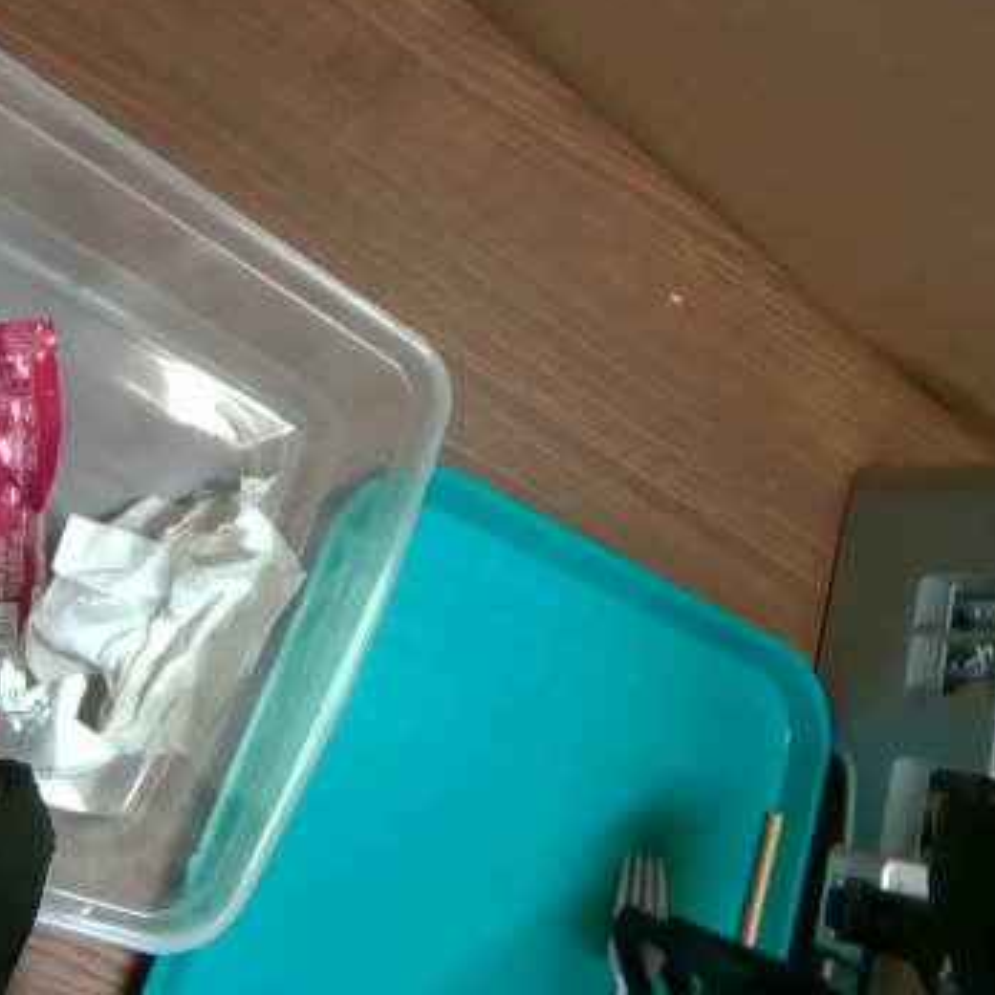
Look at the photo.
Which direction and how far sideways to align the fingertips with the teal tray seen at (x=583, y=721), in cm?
right by 4
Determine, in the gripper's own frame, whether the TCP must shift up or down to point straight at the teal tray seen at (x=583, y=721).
down
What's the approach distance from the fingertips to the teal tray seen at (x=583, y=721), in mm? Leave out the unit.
267
